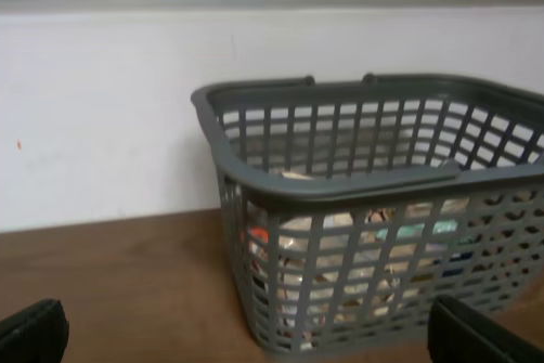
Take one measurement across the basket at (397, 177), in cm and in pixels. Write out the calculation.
Actual size ≈ 36.6 cm
Edge pixels: (382, 76), (401, 338)
Apparent size = √((401 − 382)² + (338 − 76)²) = 263 px
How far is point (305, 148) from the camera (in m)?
0.547
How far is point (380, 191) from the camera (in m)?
0.246
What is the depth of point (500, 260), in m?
0.367
